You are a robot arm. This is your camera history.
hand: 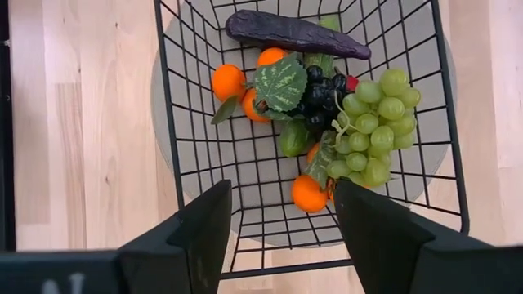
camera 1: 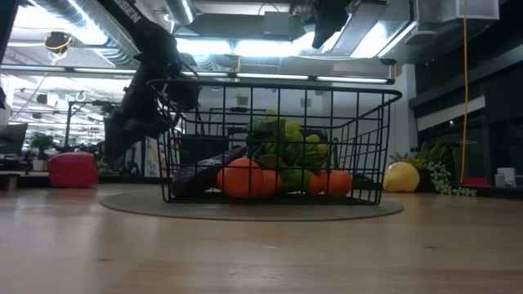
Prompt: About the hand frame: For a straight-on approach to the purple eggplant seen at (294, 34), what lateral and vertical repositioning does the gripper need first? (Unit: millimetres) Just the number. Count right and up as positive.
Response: (26, 70)

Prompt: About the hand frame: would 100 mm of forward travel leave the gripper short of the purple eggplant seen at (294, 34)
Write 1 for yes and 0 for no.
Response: 1

